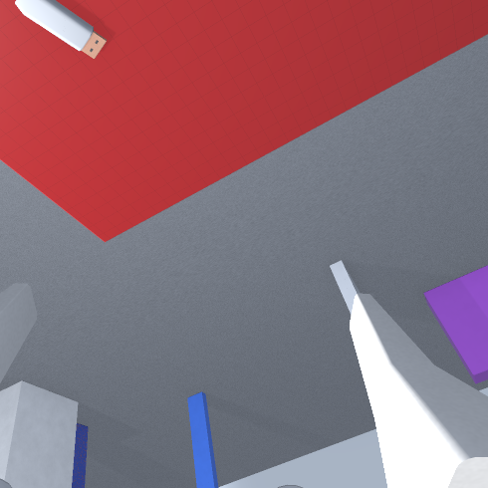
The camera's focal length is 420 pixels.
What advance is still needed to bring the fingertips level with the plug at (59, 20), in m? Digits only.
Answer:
0.184
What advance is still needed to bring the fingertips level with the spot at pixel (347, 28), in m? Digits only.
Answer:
0.234
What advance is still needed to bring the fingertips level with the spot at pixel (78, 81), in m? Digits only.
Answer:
0.205
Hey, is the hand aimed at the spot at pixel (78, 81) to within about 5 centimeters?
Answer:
no
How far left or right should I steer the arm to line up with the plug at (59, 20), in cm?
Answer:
left by 9.3
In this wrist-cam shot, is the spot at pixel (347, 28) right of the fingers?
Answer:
yes
